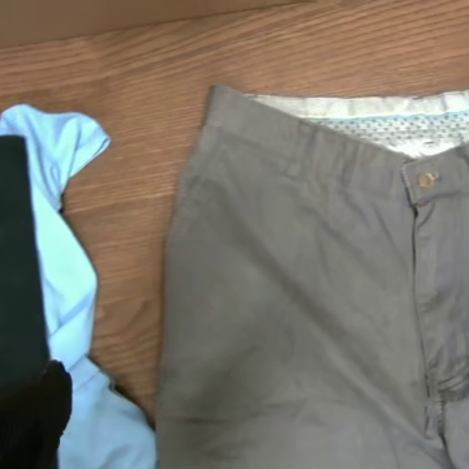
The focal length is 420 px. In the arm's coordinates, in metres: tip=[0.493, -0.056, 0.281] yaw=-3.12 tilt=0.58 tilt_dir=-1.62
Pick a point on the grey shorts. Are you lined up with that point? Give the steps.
Grey shorts: pixel (421, 240)
Where the gripper would land: (257, 311)
Error right in the image ≈ 0.150 m
Error up in the image ≈ 0.065 m
Image right, in the arm's axes = (cos(yaw), sin(yaw)) = (cos(-3.12), sin(-3.12)) = (-1.000, -0.022)
Image up, in the arm's axes = (-sin(yaw), cos(yaw)) = (0.022, -1.000)
Move = error right × image right + error up × image up = 0.150 × (-1.000, -0.022) + 0.065 × (0.022, -1.000) = (-0.149, -0.068) m
Goal = tip + move = (0.493, -0.056) + (-0.149, -0.068) = (0.344, -0.124) m
Distance to move = √((-0.149)² + (-0.068)²) = 0.164 m
Lined up (within 0.02 m)? 0.164 ≥ 0.02, so no
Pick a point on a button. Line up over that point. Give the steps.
Button: pixel (426, 177)
Where the gripper would land: (257, 311)
Error right in the image ≈ 0.157 m
Error up in the image ≈ 0.124 m
Image right, in the arm's axes = (cos(yaw), sin(yaw)) = (cos(-3.12), sin(-3.12)) = (-1.000, -0.022)
Image up, in the arm's axes = (-sin(yaw), cos(yaw)) = (0.022, -1.000)
Move = error right × image right + error up × image up = 0.157 × (-1.000, -0.022) + 0.124 × (0.022, -1.000) = (-0.154, -0.127) m
Goal = tip + move = (0.493, -0.056) + (-0.154, -0.127) = (0.339, -0.183) m
Distance to move = √((-0.154)² + (-0.127)²) = 0.200 m
Lined up already (within 0.02 m)? 0.200 ≥ 0.02, so no
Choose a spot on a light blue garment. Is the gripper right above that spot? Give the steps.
Light blue garment: pixel (108, 435)
Where the gripper would land: (257, 311)
Error right in the image ≈ -0.125 m
Error up in the image ≈ -0.106 m
Image right, in the arm's axes = (cos(yaw), sin(yaw)) = (cos(-3.12), sin(-3.12)) = (-1.000, -0.022)
Image up, in the arm's axes = (-sin(yaw), cos(yaw)) = (0.022, -1.000)
Move = error right × image right + error up × image up = -0.125 × (-1.000, -0.022) + (-0.106) × (0.022, -1.000) = (0.123, 0.109) m
Goal = tip + move = (0.493, -0.056) + (0.123, 0.109) = (0.616, 0.053) m
Distance to move = √(0.123² + 0.109²) = 0.164 m
Lined up (within 0.02 m)? 0.164 ≥ 0.02, so no
